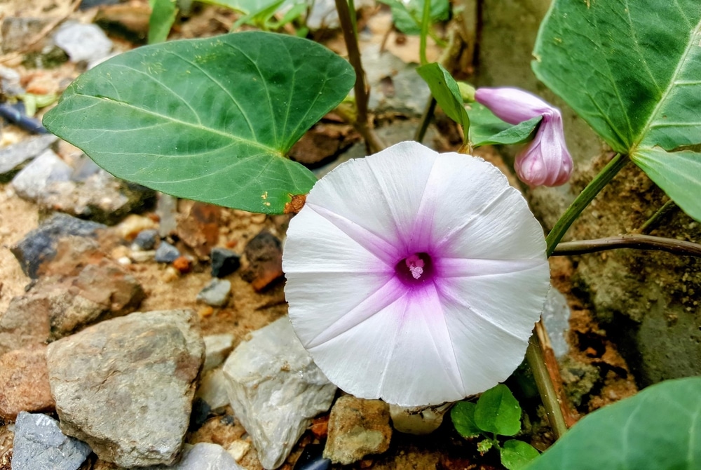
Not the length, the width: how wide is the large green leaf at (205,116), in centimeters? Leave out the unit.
5.4
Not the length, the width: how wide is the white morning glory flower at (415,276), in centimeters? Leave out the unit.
7.0
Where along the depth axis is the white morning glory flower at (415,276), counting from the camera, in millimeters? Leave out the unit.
207
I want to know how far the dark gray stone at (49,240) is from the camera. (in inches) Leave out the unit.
11.3
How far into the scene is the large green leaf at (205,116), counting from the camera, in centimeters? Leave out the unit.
24.5
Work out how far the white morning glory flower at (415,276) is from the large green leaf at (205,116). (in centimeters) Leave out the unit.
9.3
